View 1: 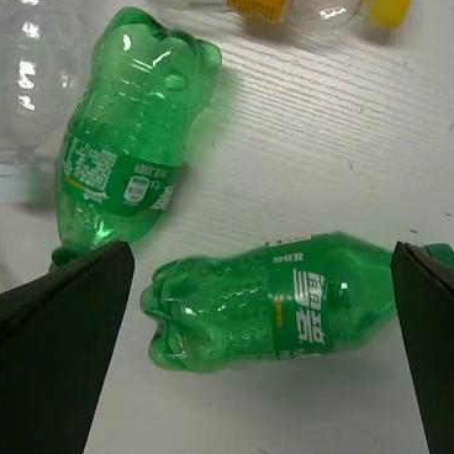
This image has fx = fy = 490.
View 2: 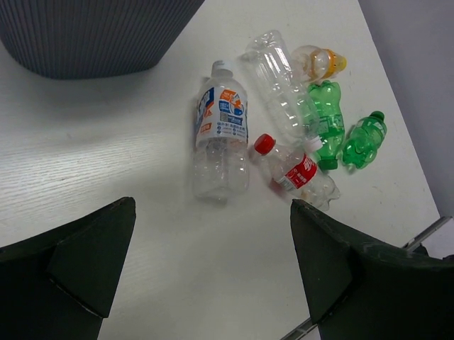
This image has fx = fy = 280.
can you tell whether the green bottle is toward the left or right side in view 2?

right

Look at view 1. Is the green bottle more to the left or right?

right

